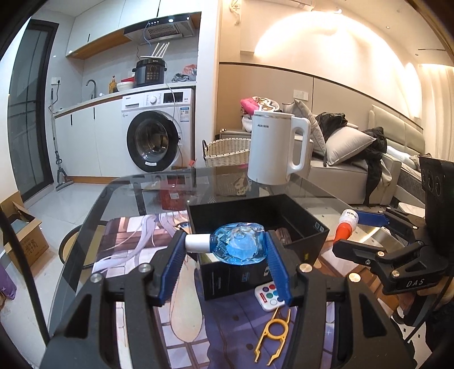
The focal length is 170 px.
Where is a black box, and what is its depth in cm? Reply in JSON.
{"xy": [309, 224], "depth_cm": 24.4}
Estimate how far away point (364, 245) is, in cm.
11.4
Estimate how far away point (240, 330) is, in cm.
14.8
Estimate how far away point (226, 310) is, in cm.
17.3
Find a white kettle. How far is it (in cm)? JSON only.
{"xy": [277, 148], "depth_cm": 49.2}
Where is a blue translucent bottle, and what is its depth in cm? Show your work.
Pixel: (238, 247)
Opposite edges: (224, 225), (227, 263)
Apparent size = √((227 − 224)² + (263 − 225)²) = 38 px
Real size ≈ 2.6 cm
Depth = focal length × real size / apparent size = 170 × 2.6 / 38 = 11.6 cm
